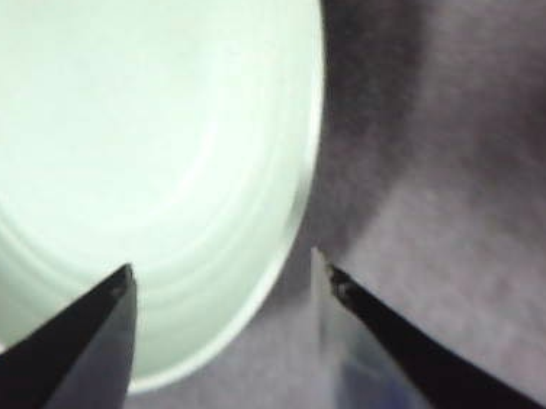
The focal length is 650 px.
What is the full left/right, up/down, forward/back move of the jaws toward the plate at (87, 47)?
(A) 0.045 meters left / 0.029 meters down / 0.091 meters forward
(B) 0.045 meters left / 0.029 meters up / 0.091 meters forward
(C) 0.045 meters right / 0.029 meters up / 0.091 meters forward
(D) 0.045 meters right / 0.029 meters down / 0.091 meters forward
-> (B) 0.045 meters left / 0.029 meters up / 0.091 meters forward
